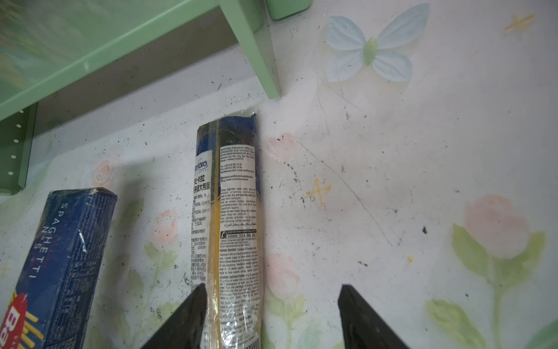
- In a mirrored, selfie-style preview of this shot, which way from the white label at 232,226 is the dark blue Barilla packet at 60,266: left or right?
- Right
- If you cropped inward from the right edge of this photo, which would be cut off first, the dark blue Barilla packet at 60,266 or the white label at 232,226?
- The white label
